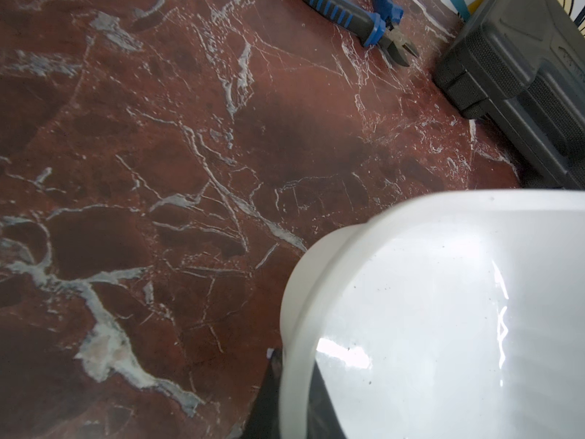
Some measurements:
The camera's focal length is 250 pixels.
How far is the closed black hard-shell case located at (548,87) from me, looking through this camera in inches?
9.5 in
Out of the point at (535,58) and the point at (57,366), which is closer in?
The point at (57,366)
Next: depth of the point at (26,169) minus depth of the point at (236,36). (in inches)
-2.6 in
